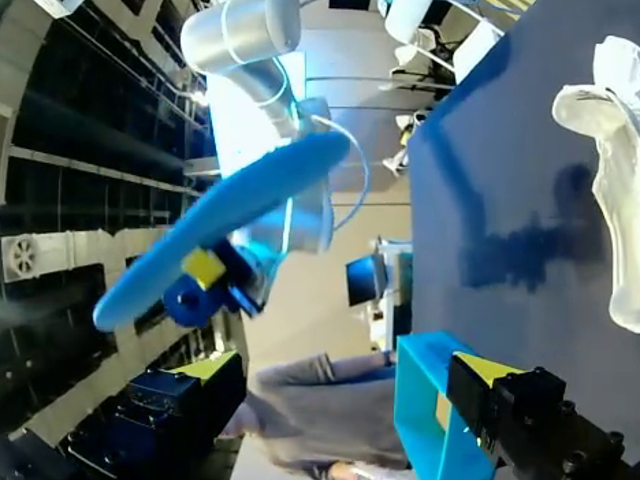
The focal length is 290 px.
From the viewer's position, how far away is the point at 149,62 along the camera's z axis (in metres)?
3.618

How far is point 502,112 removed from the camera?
1.385ft

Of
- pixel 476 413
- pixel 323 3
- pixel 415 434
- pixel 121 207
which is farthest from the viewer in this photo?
pixel 121 207

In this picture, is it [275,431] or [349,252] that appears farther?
[349,252]

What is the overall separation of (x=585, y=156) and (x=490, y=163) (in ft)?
0.840

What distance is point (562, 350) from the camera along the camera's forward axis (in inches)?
11.09

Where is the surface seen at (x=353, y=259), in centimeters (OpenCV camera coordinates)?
(28.4, 16.3, 244.9)

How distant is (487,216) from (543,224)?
0.176m

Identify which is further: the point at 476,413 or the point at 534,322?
the point at 534,322

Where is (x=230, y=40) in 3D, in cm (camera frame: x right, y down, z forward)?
(-13.9, -29.2, 33.7)

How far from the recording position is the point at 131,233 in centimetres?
386.1

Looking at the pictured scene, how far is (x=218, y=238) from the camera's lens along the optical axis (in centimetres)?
21.2

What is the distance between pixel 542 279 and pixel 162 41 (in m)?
5.852

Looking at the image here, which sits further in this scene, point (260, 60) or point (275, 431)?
point (275, 431)

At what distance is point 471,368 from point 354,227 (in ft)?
7.689

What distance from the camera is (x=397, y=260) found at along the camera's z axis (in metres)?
1.732

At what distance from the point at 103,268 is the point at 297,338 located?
2.977m

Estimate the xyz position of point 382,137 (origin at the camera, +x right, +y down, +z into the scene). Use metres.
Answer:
(0.482, -0.820, 2.166)

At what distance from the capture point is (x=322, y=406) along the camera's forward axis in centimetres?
92.2

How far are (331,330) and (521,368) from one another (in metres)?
2.301

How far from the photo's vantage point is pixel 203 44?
0.336 m

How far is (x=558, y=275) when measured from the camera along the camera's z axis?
1.014 ft

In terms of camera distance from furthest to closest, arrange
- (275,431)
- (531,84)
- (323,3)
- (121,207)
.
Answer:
(121,207) > (323,3) > (275,431) > (531,84)
